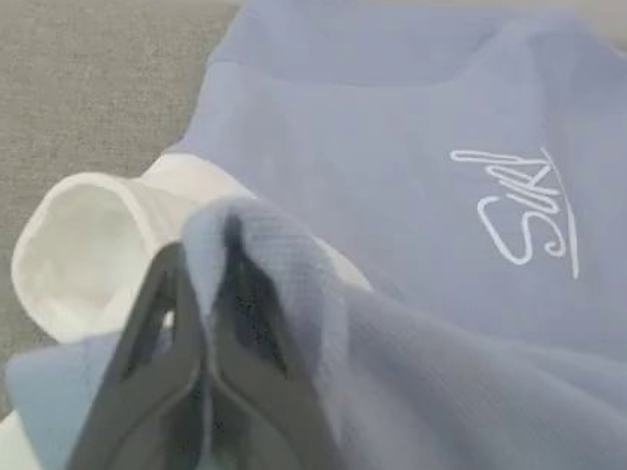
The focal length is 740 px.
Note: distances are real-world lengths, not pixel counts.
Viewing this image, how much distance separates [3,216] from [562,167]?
216 millimetres

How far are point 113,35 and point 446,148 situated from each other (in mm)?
160

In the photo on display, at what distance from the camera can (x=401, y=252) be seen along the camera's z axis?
26.1cm

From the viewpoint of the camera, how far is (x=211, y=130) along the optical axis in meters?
0.279

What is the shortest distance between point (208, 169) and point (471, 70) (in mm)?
154

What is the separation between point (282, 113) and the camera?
30.2 centimetres

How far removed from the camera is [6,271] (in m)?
0.234

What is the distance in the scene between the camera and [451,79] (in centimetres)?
33.8

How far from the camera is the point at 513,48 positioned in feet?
1.126

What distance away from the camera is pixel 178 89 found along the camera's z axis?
311 millimetres

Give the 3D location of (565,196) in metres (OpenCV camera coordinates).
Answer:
(0.096, -0.015, 0.297)

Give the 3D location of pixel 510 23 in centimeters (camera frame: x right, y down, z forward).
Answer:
(9.4, -10.3, 36.3)

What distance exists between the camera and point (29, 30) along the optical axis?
0.321 metres

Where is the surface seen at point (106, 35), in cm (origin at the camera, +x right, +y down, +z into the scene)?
(-9.7, -9.3, 33.1)

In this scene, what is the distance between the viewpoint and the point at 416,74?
1.114ft

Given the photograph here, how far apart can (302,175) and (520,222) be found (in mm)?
81
